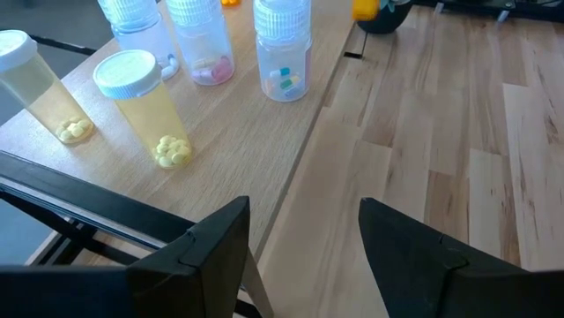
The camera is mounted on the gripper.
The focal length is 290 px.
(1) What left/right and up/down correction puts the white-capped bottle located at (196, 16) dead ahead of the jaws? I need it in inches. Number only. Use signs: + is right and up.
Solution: (-2.4, 3.1)
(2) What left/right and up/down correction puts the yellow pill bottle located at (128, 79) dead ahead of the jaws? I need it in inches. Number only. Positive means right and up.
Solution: (-2.9, 1.9)
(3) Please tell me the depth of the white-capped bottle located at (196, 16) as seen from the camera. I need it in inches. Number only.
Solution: 6.5
